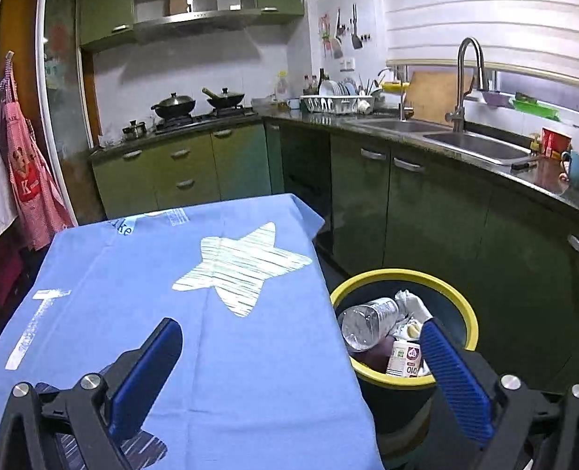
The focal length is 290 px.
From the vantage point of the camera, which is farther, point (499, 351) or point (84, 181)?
point (84, 181)

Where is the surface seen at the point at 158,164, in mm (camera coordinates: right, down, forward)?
(-888, -478, 1779)

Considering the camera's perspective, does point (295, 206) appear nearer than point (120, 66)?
Yes

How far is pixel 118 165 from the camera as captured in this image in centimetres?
165.5

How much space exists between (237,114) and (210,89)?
17.40 inches

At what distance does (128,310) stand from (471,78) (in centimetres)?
153.1

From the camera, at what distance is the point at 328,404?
0.23m

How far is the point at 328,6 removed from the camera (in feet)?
5.45

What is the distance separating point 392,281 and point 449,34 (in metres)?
1.38

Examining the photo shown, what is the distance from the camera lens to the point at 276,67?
7.545 feet

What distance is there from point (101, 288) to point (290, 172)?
147.8cm

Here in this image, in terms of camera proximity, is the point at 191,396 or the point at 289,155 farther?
the point at 289,155

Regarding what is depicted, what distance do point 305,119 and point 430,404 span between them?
139.3cm

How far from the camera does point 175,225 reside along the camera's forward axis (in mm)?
589

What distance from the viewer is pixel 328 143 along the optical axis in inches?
50.27

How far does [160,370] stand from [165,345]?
0.01 meters

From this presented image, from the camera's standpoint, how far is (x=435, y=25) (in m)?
1.07

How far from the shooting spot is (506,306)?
607 millimetres

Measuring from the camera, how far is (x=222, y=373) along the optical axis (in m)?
0.27

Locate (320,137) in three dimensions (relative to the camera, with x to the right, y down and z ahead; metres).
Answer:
(0.146, -0.472, 1.330)

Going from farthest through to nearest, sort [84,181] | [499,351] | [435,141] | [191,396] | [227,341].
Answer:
[84,181] → [435,141] → [499,351] → [227,341] → [191,396]

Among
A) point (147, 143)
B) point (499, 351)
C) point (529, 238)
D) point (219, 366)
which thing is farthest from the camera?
point (147, 143)

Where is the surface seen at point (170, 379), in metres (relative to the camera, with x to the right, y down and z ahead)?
(-0.131, 0.156, 0.265)
